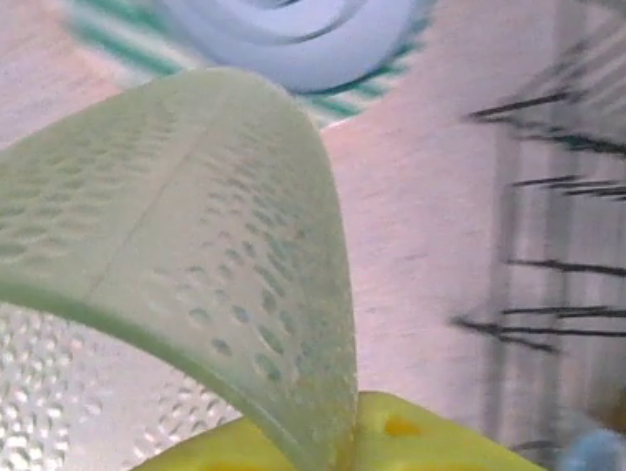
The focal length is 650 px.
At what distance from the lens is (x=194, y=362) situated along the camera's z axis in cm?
6.3

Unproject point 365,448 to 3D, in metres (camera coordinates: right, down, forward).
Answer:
(0.006, 0.024, 0.075)

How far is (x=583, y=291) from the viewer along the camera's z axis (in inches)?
20.12

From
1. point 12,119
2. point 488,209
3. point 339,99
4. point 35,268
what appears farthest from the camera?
point 488,209

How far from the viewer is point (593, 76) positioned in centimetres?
51.1

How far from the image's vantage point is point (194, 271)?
7.1cm

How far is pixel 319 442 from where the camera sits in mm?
69

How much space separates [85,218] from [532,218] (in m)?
0.457

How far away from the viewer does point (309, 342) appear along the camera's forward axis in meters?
0.079

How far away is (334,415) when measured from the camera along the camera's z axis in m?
0.075

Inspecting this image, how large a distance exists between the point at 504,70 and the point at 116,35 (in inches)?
11.19

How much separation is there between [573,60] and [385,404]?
0.487m

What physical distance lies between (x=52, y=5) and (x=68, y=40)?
1.9 centimetres

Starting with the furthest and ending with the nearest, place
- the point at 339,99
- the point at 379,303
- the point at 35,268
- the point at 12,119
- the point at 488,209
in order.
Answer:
the point at 488,209 → the point at 379,303 → the point at 339,99 → the point at 12,119 → the point at 35,268

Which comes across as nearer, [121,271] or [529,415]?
[121,271]

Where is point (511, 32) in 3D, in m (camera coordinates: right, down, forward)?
(0.150, -0.153, 0.472)

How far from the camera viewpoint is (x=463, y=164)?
45.3cm

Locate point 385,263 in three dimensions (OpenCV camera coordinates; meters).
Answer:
(0.048, 0.018, 0.426)

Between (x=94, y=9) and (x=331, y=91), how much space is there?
0.428 ft

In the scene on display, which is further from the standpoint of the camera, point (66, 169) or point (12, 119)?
point (12, 119)

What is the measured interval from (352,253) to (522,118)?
0.178m

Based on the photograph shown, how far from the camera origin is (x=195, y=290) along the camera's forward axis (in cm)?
6.9
